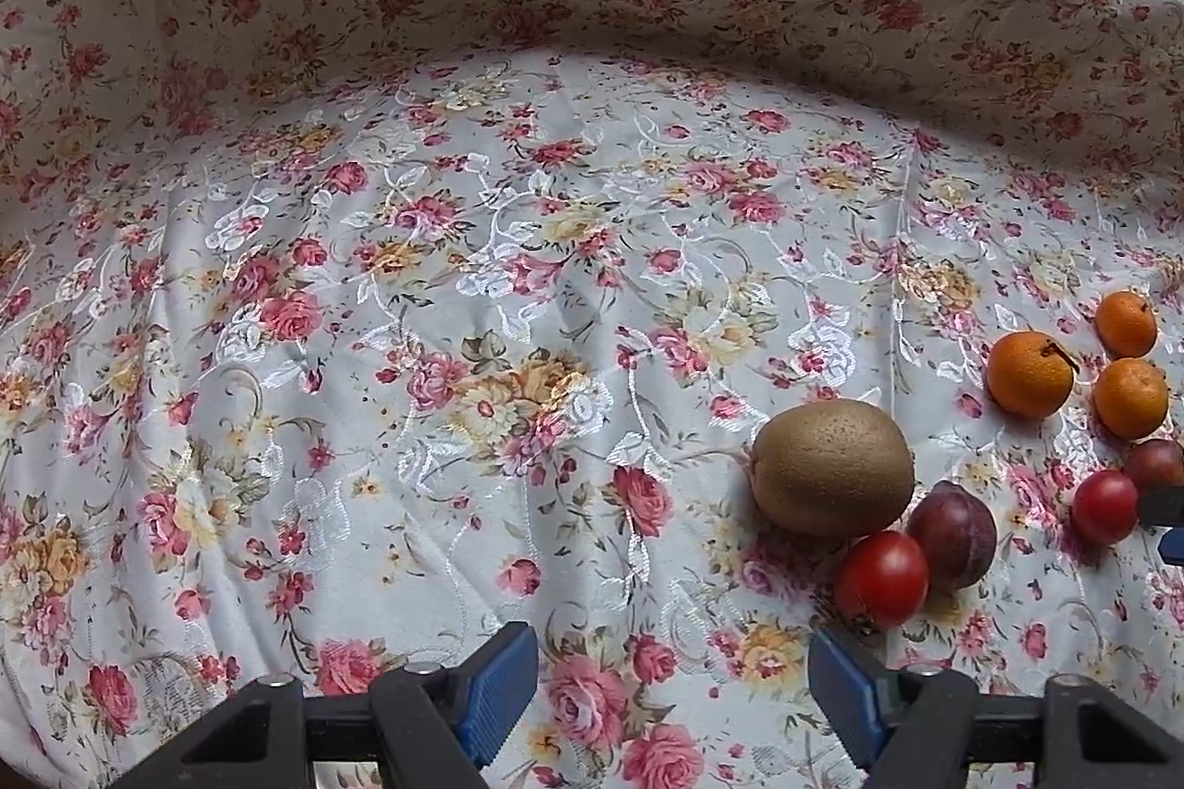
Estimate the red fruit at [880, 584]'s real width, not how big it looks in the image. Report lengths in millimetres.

36 millimetres

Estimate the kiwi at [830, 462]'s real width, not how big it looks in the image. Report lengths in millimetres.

56 millimetres

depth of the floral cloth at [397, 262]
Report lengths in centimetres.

It's roughly 27.0 centimetres from the lens.

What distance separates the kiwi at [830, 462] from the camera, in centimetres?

Roughly 21.9 centimetres from the viewpoint.

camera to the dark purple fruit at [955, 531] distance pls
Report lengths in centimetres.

The camera is 22.8 centimetres from the dark purple fruit at [955, 531].

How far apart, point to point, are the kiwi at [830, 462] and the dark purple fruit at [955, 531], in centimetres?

Approximately 5.6 centimetres.

